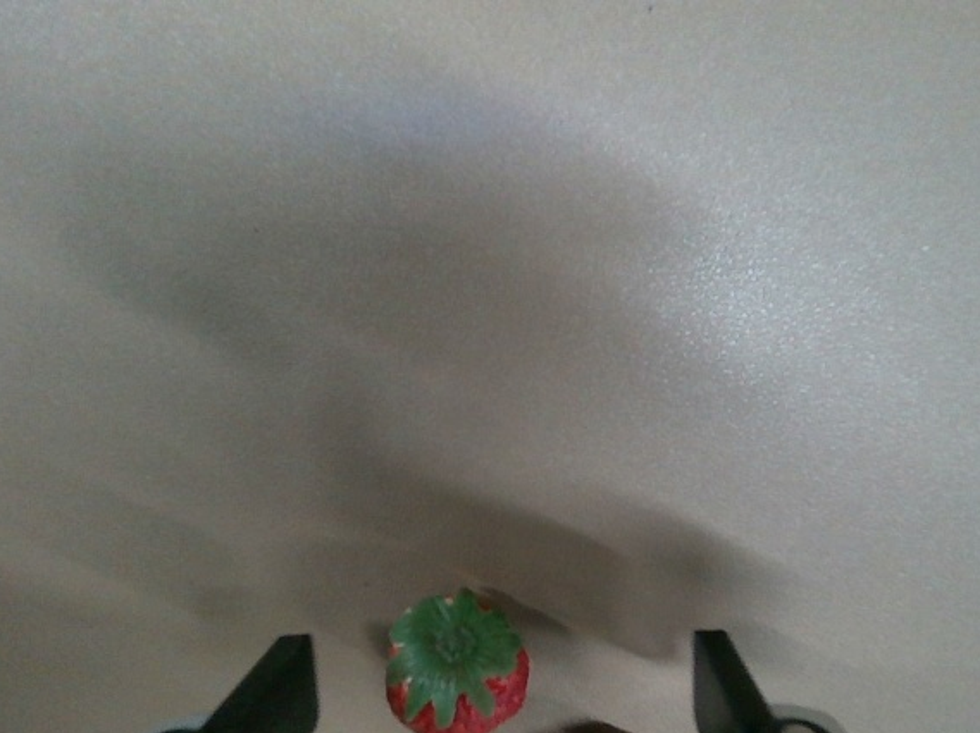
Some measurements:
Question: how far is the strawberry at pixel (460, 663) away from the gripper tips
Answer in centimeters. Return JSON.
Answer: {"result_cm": 2.4}

